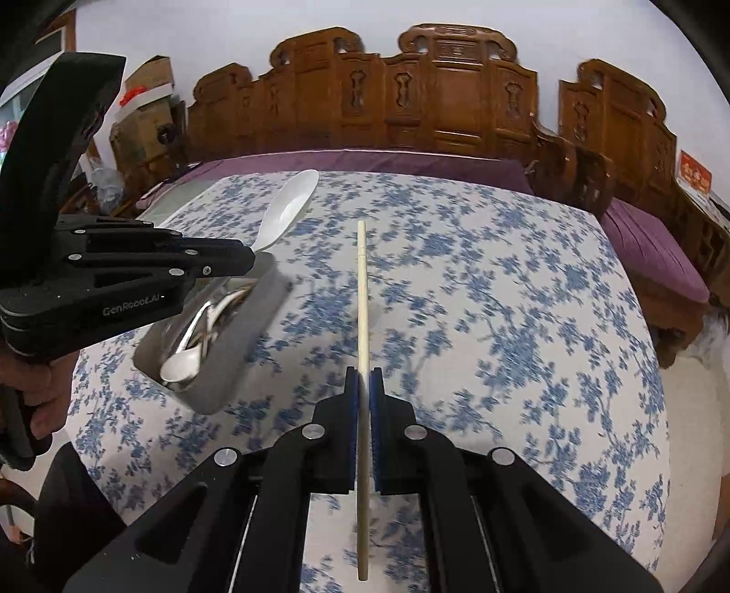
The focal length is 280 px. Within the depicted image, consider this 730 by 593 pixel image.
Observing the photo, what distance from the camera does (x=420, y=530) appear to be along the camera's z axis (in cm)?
17.0

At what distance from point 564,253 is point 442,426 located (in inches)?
14.51

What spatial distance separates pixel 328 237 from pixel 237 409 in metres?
0.304

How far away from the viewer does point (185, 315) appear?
0.329 meters

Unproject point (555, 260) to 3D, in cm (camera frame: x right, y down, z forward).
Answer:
(30.8, -7.7, 37.2)

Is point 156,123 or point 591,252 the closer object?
point 591,252

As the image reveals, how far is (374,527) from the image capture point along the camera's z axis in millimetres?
176

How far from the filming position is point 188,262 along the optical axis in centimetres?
11.5

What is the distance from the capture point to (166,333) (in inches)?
11.73

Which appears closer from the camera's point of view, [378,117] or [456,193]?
[456,193]

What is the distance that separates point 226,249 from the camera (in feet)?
0.476

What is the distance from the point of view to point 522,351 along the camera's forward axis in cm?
27.4

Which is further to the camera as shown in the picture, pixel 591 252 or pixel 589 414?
pixel 591 252

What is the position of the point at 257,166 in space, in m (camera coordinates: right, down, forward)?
(-0.512, -0.683, 1.164)

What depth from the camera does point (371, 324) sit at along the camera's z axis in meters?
0.321

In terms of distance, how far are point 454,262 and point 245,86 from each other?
1.664 metres

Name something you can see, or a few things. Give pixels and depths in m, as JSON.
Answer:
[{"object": "metal tray", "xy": [219, 361], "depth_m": 0.253}, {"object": "single chopstick", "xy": [362, 292], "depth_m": 0.146}]

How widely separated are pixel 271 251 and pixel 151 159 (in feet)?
5.674
